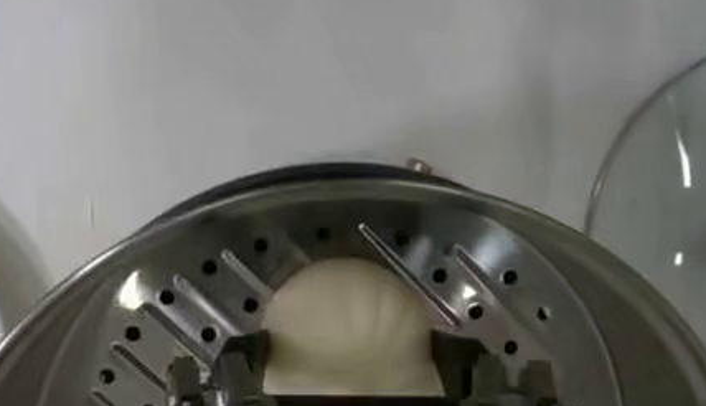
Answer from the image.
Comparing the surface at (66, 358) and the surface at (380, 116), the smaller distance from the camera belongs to the surface at (66, 358).
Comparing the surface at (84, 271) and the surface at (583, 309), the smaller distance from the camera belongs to the surface at (84, 271).
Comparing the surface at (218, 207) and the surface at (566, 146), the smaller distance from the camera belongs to the surface at (218, 207).
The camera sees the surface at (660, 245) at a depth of 41.2 cm.
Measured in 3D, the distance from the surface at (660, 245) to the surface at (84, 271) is 40.0 cm.
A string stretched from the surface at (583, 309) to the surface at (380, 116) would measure 18.9 cm.
